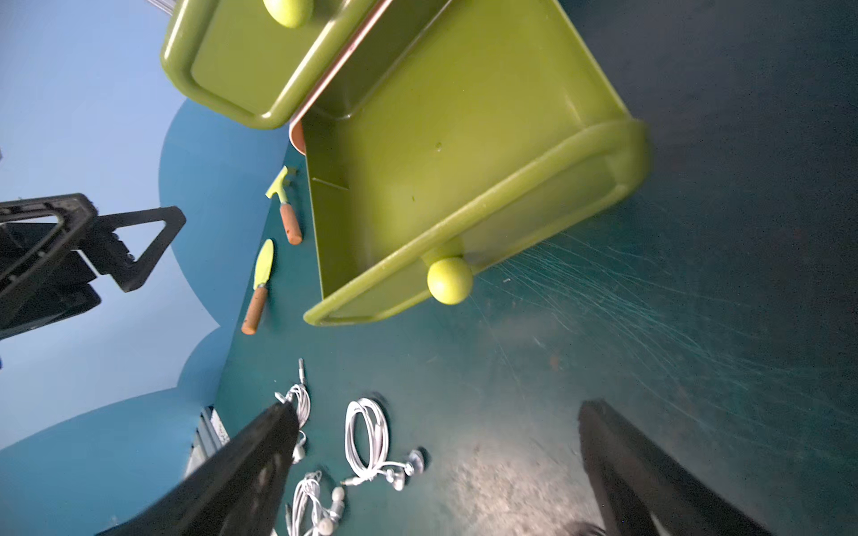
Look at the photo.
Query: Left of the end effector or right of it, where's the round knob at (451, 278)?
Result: right
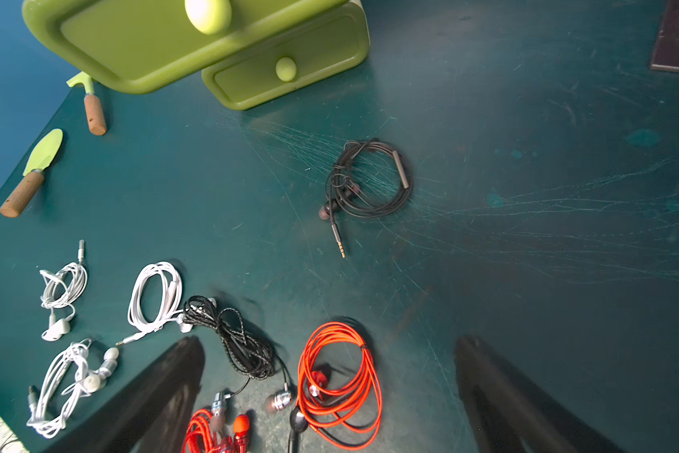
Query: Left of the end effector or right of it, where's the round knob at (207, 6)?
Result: left
